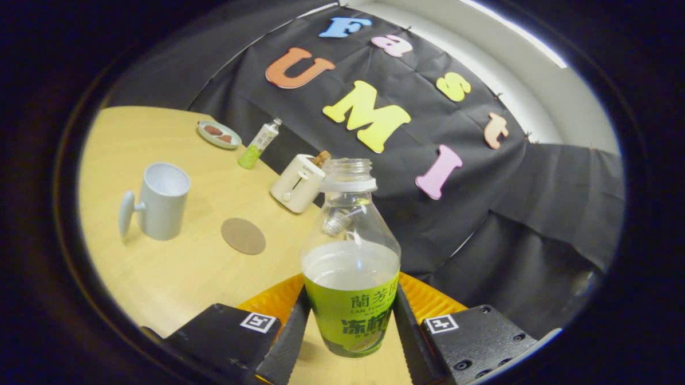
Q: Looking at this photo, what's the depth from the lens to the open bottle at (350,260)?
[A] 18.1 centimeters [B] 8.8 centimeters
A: B
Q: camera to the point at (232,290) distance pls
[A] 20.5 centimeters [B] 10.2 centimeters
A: A
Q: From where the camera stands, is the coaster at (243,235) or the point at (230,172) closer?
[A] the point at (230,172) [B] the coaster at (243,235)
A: B
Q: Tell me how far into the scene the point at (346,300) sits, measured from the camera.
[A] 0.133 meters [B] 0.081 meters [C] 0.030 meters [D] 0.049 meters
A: B
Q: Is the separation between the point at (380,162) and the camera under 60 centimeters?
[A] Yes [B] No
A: B
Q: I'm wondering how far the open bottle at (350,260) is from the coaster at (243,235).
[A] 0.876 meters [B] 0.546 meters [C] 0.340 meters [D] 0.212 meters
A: C
